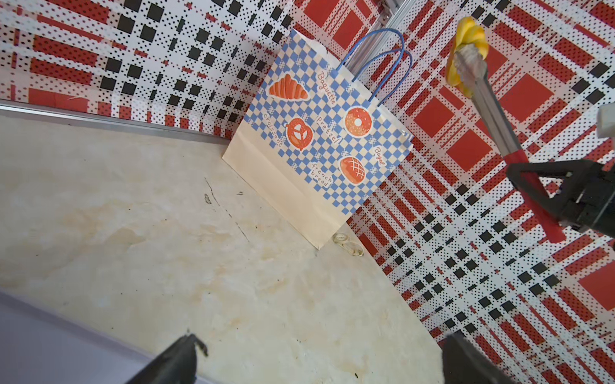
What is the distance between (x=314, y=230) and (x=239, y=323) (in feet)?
0.775

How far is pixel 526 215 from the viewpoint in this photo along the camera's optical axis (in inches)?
21.39

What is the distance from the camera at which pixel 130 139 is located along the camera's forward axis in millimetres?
448

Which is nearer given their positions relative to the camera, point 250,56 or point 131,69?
point 131,69

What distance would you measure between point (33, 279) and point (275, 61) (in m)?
0.405

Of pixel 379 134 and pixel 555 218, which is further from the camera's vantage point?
pixel 379 134

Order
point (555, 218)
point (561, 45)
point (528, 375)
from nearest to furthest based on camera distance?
point (555, 218) → point (561, 45) → point (528, 375)

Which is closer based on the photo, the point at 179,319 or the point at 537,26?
the point at 179,319

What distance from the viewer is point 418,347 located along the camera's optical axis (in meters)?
0.538

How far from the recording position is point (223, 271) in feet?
1.249

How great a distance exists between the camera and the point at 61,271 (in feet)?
0.886

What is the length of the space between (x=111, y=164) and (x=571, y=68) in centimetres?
83.2

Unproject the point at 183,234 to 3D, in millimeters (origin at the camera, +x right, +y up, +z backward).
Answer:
(-178, -59, -383)

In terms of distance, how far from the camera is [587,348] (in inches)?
19.35

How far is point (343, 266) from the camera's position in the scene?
0.571 metres

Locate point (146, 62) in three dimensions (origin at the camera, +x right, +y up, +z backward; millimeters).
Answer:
(-274, 207, -468)

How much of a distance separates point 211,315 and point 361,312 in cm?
29.6

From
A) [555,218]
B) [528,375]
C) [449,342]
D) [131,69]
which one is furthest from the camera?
[528,375]

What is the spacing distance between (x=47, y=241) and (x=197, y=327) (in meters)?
0.175

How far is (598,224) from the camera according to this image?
0.871ft

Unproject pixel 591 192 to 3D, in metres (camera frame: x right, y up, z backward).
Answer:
(0.302, -0.001, -0.262)

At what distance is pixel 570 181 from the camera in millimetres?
284

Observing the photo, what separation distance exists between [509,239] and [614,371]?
0.950 feet
